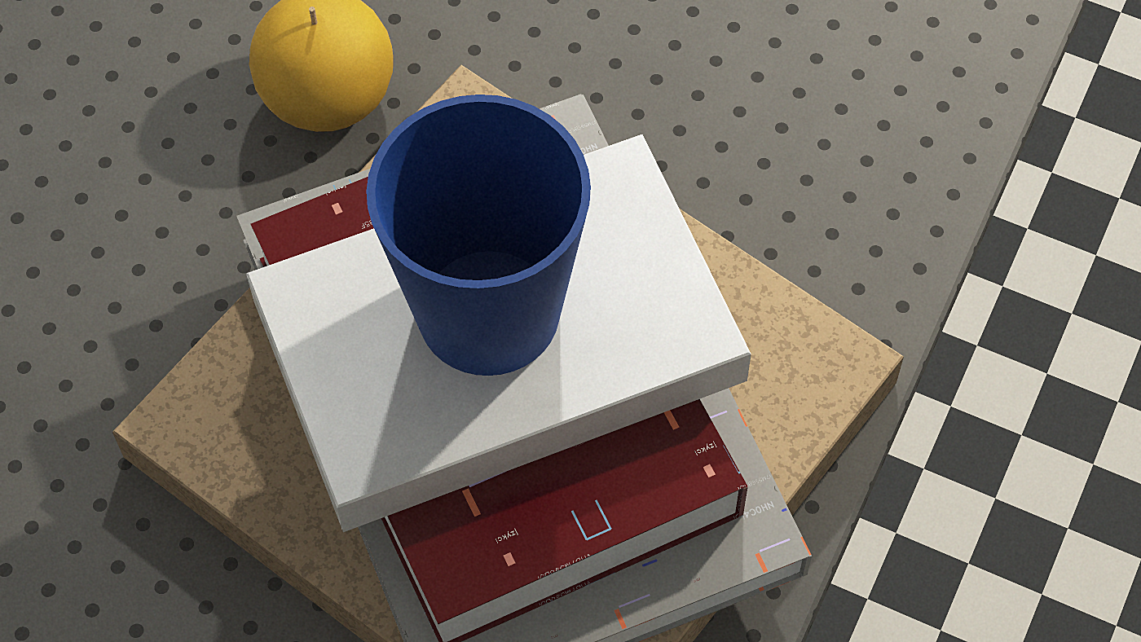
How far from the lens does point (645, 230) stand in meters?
0.873

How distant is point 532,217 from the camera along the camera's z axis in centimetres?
83.8

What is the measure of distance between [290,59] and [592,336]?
210 millimetres

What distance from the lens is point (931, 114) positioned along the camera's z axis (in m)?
1.018

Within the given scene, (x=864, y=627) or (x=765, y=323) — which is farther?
(x=864, y=627)

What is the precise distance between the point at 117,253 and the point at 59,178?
0.048 meters

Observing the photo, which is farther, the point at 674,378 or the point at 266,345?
the point at 266,345

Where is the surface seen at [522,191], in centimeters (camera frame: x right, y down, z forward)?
(-1.8, -4.8, 82.9)

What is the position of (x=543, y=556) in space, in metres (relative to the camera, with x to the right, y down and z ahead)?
(-0.010, 0.087, 0.839)

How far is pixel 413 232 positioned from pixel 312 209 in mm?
93

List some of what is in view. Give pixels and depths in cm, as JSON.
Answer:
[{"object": "box", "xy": [477, 428], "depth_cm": 83.5}]

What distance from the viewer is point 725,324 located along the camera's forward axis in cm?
85.4

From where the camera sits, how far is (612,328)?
854 millimetres

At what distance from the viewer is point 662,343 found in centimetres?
85.1

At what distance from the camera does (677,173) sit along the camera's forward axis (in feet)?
3.298

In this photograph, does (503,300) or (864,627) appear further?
(864,627)

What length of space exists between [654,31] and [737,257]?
140 millimetres

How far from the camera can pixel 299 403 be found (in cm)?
84.0
